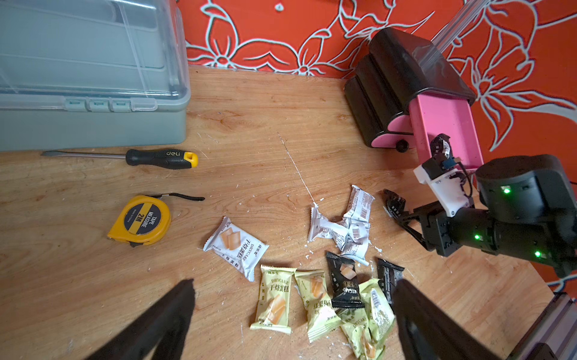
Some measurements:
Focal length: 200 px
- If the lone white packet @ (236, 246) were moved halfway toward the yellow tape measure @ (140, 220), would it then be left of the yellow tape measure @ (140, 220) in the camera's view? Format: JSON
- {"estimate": "no"}
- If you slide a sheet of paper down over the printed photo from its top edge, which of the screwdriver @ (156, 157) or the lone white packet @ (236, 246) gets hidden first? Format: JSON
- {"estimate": "the screwdriver"}
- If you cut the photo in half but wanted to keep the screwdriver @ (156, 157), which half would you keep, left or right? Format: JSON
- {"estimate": "left"}
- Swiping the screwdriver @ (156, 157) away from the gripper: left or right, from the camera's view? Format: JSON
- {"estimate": "left"}
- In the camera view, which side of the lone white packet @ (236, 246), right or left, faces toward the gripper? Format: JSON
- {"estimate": "right"}
